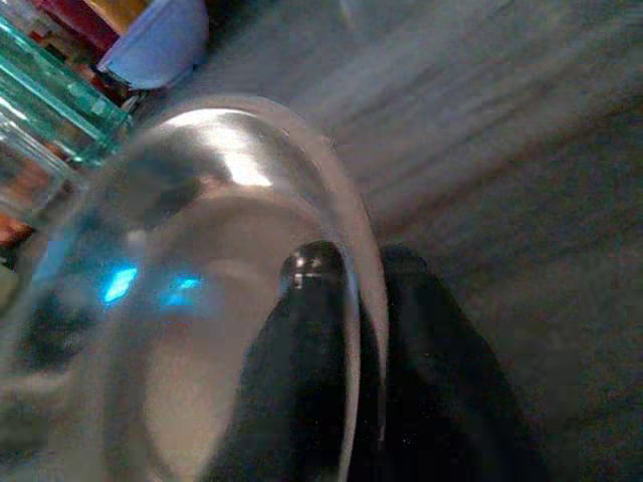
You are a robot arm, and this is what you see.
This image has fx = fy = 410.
1. How far is the point at column 262, row 141 from the point at column 162, row 34 (centimeters)? Don't use digits.
Thirty-four centimetres
2. How far is the point at column 386, row 42 from the point at column 130, row 300 (centimeters)? Don't use digits.
Fifteen centimetres
3. How far is the point at column 341, row 92 from the point at column 343, row 133 (centimeters)? Don't use digits.
Three centimetres
4. Checking: how far is the point at column 386, row 42 from my camera right now (centimeters)? Don't use digits.
Seventeen centimetres
